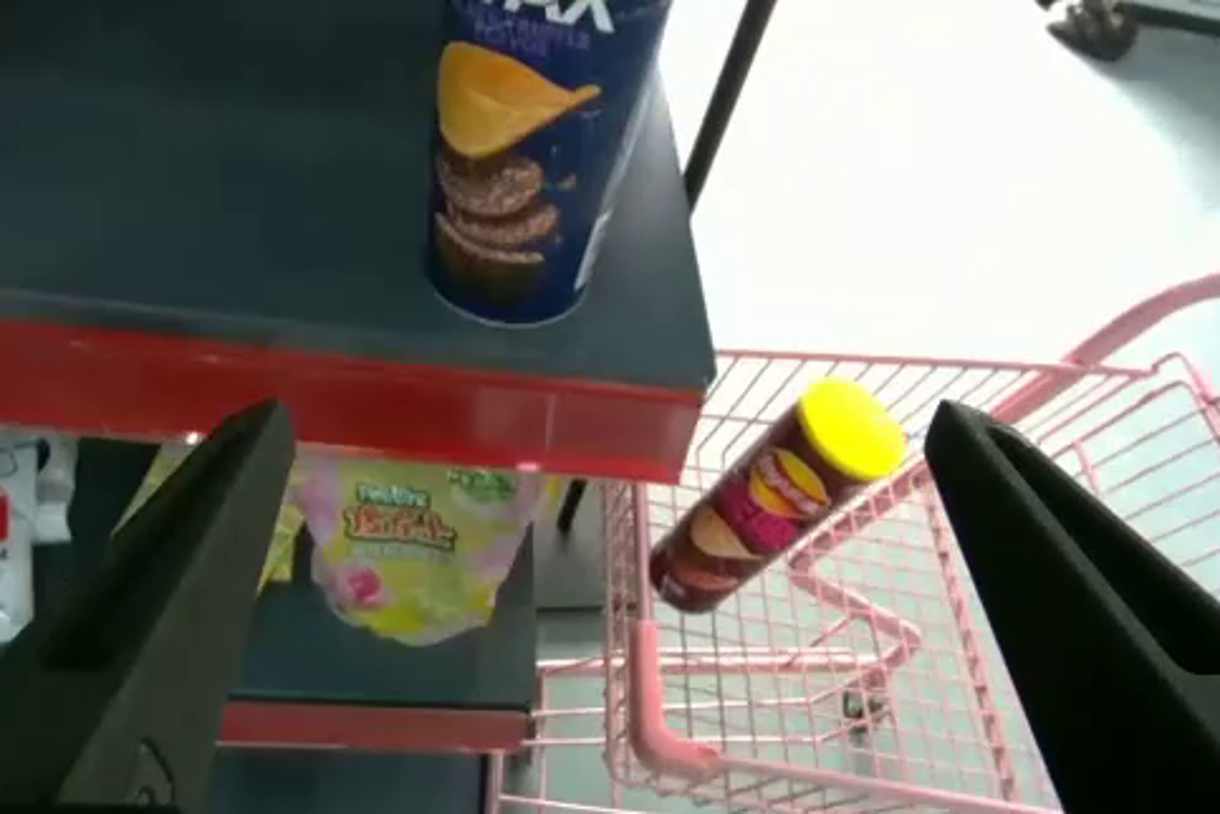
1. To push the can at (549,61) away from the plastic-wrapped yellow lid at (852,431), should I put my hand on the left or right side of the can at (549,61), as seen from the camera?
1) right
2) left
1
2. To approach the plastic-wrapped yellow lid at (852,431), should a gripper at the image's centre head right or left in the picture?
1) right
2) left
1
